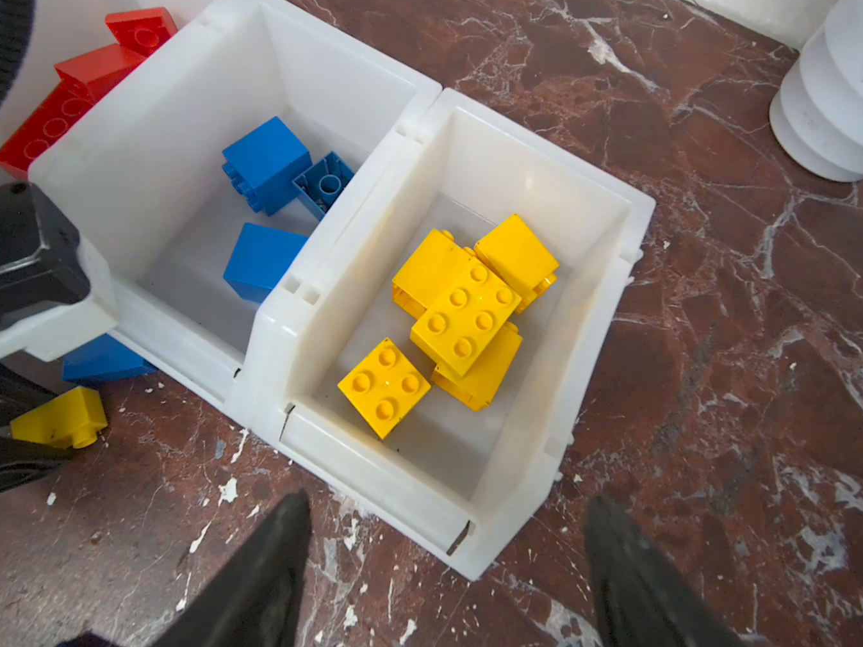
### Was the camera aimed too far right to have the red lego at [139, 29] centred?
Yes

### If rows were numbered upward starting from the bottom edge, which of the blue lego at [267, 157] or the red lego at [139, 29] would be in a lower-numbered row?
The blue lego

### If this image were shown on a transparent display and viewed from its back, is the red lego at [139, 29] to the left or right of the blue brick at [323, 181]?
Right

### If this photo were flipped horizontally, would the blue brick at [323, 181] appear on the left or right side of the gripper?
Right

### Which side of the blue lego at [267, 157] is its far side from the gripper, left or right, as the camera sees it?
Left

